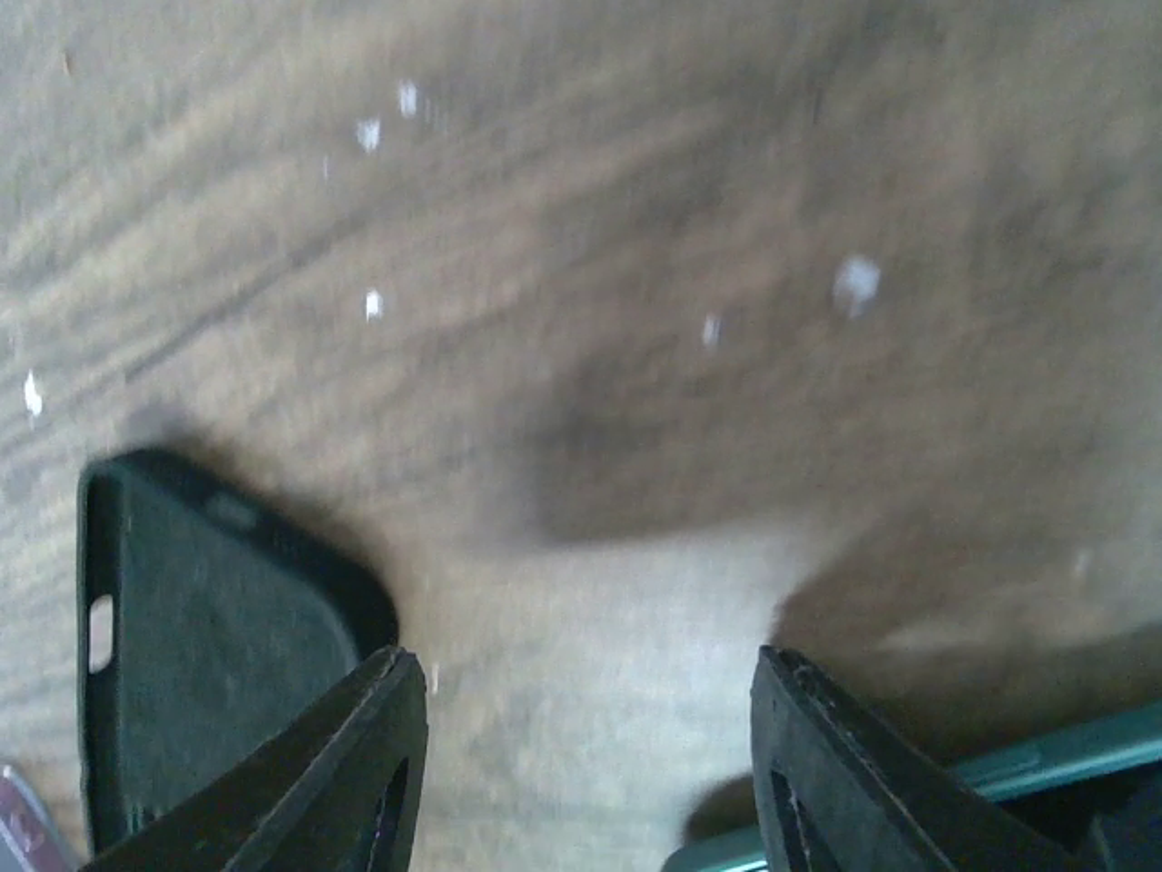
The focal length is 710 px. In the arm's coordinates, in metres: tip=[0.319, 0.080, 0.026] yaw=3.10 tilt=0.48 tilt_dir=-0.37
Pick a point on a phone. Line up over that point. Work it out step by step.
Phone: at (33, 843)
Where the gripper would land: (628, 642)
Gap right in the image ~ -0.200 m
Gap up in the image ~ -0.128 m
Image right, in the arm's axes = (cos(yaw), sin(yaw)) = (cos(3.10), sin(3.10)) = (-0.999, 0.042)
Image up, in the arm's axes = (-sin(yaw), cos(yaw)) = (-0.042, -0.999)
Move = gap right * image right + gap up * image up = -0.200 * (-0.999, 0.042) + (-0.128) * (-0.042, -0.999) = (0.205, 0.119) m
New position = tip + move = (0.319, 0.080) + (0.205, 0.119) = (0.524, 0.199) m
Length of the move = sqrt(0.205**2 + 0.119**2) = 0.237 m
Already lined up (within 0.02 m)? 0.237 >= 0.02, so no
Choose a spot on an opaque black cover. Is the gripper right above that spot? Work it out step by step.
Opaque black cover: at (240, 616)
Where the gripper would land: (628, 642)
Gap right in the image ~ -0.079 m
Gap up in the image ~ -0.014 m (measured in the arm's xy plane; from this camera angle, the point appears above the landing spot)
Image right, in the arm's axes = (cos(yaw), sin(yaw)) = (cos(3.10), sin(3.10)) = (-0.999, 0.042)
Image up, in the arm's axes = (-sin(yaw), cos(yaw)) = (-0.042, -0.999)
Move = gap right * image right + gap up * image up = -0.079 * (-0.999, 0.042) + (-0.014) * (-0.042, -0.999) = (0.080, 0.011) m
New position = tip + move = (0.319, 0.080) + (0.080, 0.011) = (0.399, 0.091) m
Length of the move = sqrt(0.080**2 + 0.011**2) = 0.081 m
Lined up (within 0.02 m)? 0.081 >= 0.02, so no
